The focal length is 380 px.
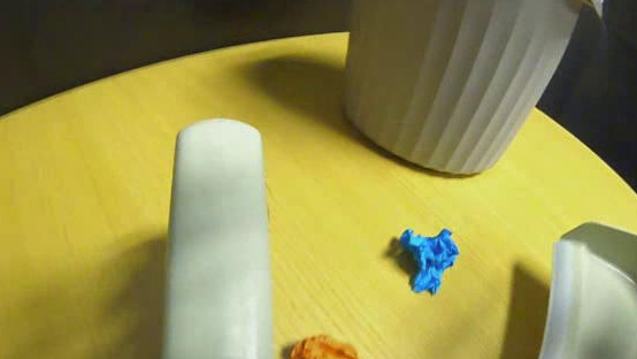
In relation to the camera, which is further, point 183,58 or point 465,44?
point 183,58

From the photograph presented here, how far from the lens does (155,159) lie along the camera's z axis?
24.6cm

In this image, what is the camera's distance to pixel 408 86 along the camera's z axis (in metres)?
0.26

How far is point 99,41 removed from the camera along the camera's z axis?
0.31 m

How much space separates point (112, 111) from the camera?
11.18 inches

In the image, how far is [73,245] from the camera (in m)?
0.18

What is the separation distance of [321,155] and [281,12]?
276mm

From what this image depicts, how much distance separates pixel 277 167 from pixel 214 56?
0.21 m

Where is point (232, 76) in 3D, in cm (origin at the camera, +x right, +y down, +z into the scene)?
(-8.0, -12.2, 35.8)

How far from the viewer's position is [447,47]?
0.745 ft

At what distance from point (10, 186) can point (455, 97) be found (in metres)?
0.33

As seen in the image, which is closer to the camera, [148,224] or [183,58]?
[148,224]

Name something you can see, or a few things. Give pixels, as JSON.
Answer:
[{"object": "broom", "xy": [219, 289]}]

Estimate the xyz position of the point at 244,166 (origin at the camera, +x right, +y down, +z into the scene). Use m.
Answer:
(-0.028, -0.006, 0.139)

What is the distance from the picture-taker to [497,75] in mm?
230

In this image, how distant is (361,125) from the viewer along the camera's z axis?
0.32 m

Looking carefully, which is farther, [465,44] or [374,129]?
[374,129]

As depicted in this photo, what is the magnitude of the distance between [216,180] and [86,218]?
0.415 ft
